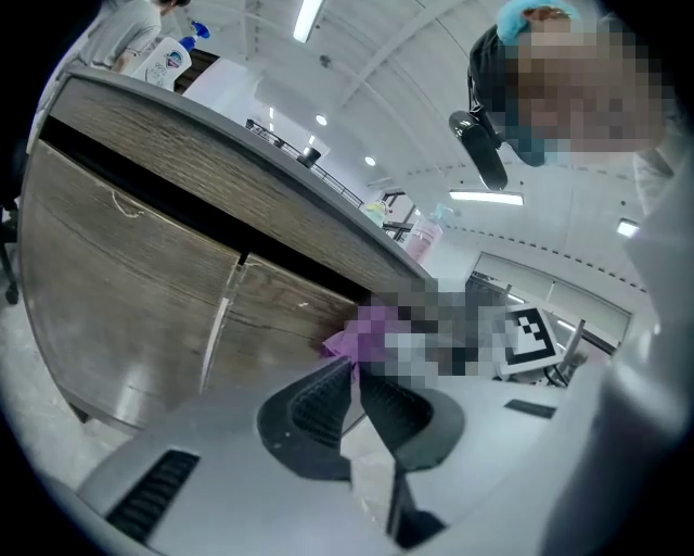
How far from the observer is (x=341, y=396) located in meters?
0.089

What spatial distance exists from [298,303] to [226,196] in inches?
4.90

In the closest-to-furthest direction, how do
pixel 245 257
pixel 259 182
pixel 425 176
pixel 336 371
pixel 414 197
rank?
pixel 336 371
pixel 259 182
pixel 245 257
pixel 425 176
pixel 414 197

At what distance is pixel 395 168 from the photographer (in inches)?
110.78

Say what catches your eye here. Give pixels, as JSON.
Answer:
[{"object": "spray bottle", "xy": [164, 60]}, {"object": "cabinet doors", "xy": [120, 283]}, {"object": "cloth", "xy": [369, 327]}]

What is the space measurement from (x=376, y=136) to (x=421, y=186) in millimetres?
1330

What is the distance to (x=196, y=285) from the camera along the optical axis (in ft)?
0.399

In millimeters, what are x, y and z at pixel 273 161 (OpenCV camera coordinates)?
(-61, -94, 110)

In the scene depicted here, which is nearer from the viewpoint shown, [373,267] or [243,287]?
[243,287]

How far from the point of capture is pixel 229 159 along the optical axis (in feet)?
0.317

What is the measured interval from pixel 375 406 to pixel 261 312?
138mm

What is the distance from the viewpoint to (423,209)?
11.352ft

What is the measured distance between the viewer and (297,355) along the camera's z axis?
20.0 centimetres

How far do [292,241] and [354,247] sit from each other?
0.064 m

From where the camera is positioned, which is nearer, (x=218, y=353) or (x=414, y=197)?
(x=218, y=353)

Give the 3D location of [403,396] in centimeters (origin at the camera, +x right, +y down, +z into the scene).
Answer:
(2.6, 5.6, 6.5)

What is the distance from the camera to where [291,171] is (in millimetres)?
117

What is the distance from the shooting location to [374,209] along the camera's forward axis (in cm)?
57.1
